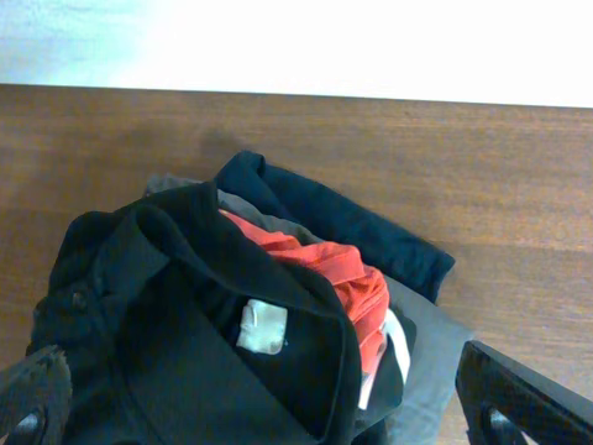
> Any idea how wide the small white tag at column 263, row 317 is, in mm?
25
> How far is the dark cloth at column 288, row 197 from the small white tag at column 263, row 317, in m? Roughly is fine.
0.18
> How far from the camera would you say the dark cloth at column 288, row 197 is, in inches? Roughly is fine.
15
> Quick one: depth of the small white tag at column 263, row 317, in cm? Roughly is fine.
23
